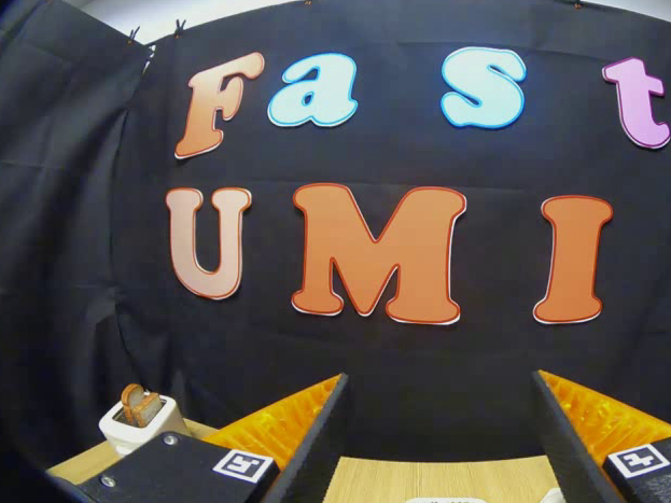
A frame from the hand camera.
the surface at (605, 303) depth from viewpoint = 556 millimetres
estimated 3D distance, the surface at (182, 184) to the surface at (605, 303) = 1065 millimetres
the surface at (523, 250) range from camera = 608 millimetres
the surface at (182, 184) z distance from camera = 879 millimetres
the surface at (560, 294) depth value = 587 millimetres
